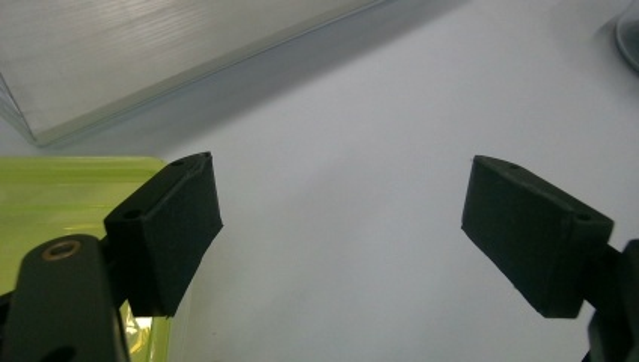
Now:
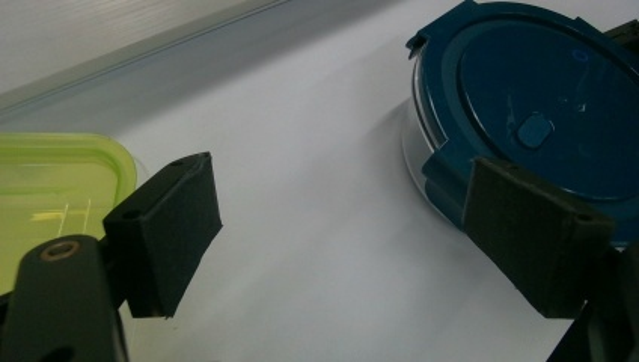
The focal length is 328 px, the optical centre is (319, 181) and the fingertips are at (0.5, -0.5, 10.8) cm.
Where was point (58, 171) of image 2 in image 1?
[113, 189]
